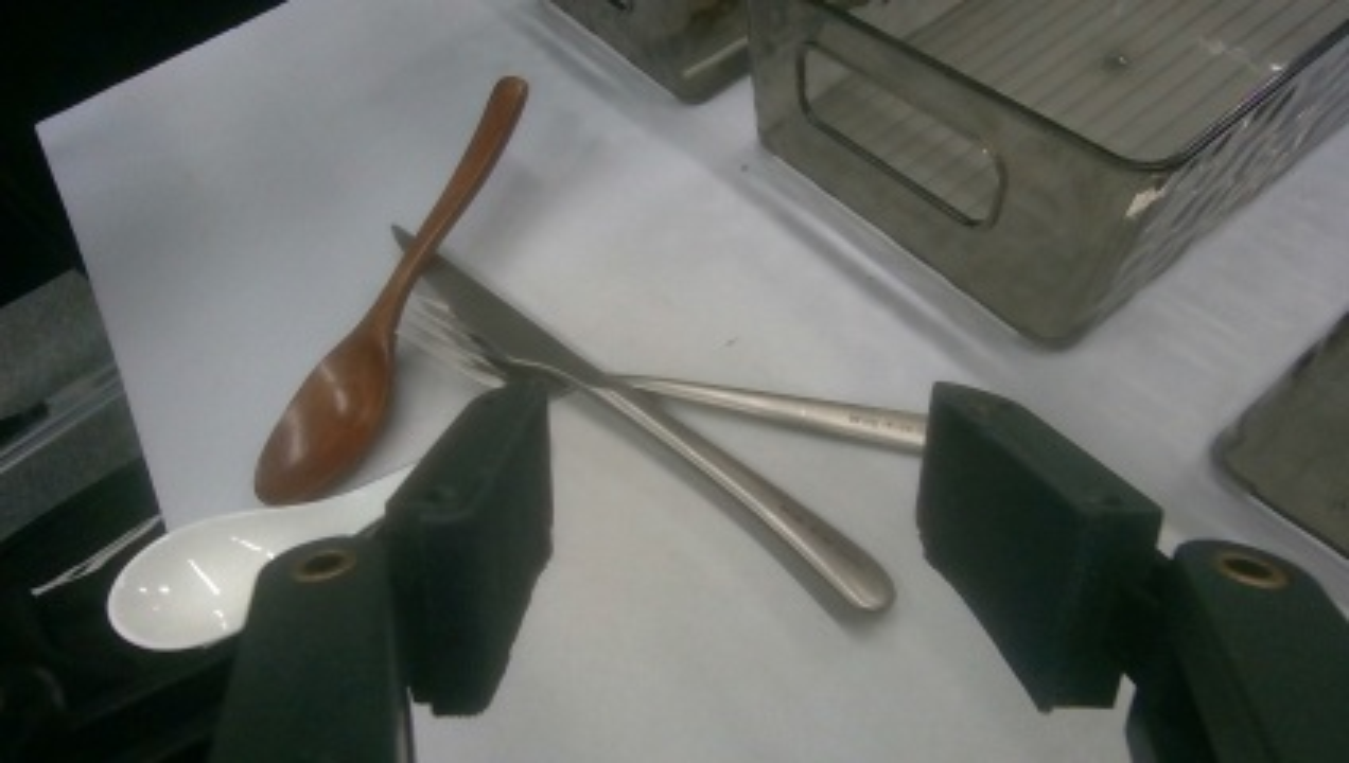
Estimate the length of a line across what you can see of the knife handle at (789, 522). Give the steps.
Physical size ≈ 10.3 cm
Opposite edges: (623, 389), (888, 601)
Size in pixels = √((888 - 623)² + (601 - 389)²) = 339 px
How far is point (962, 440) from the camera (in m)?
0.089
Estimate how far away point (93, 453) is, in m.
1.167
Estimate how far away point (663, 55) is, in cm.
30.0
